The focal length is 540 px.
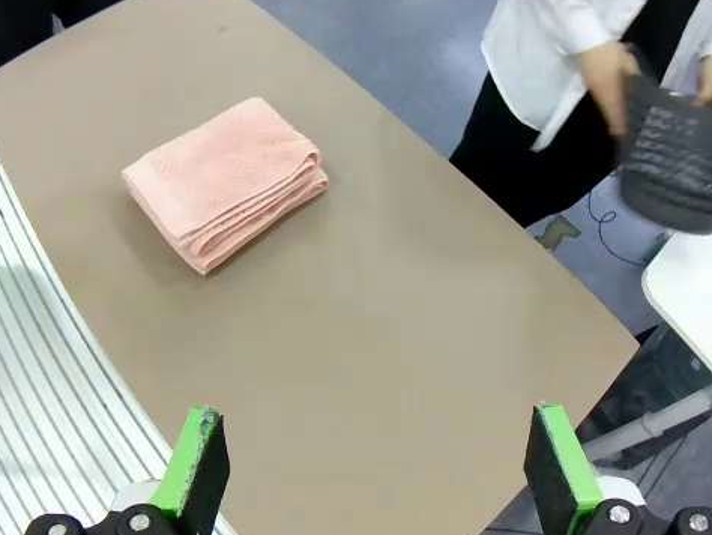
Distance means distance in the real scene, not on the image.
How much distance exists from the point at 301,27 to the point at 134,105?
1.684 m

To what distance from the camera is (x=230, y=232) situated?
72.5 centimetres

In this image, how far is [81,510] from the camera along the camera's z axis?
26.69 inches

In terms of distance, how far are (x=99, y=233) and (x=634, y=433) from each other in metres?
1.258

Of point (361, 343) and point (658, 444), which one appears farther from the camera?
point (658, 444)

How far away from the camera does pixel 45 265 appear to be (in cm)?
86.9

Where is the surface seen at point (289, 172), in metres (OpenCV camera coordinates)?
(-0.094, -0.134, 0.753)

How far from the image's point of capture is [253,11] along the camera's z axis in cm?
101.9

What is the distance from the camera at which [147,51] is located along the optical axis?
0.942m

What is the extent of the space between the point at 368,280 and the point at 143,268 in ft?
1.048

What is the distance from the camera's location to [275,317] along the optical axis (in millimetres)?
711

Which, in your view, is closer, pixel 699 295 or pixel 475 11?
pixel 699 295

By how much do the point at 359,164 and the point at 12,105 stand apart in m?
0.677

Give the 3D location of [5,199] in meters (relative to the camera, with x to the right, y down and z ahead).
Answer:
(-0.706, -0.141, 0.930)

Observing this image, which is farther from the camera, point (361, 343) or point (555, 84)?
point (555, 84)

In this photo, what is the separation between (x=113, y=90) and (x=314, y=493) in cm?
76.4

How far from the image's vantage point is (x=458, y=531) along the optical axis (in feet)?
1.960

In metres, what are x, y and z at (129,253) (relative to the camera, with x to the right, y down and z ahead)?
(-0.326, -0.022, 0.737)

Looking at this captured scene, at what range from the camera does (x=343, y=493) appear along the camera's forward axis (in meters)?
0.610

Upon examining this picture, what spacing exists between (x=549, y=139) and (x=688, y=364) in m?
0.823

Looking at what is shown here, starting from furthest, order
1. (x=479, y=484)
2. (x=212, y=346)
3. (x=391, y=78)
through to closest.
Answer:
(x=391, y=78) → (x=212, y=346) → (x=479, y=484)

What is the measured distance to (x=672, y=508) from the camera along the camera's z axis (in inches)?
57.70

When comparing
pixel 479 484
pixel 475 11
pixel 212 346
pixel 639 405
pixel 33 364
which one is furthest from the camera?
pixel 475 11
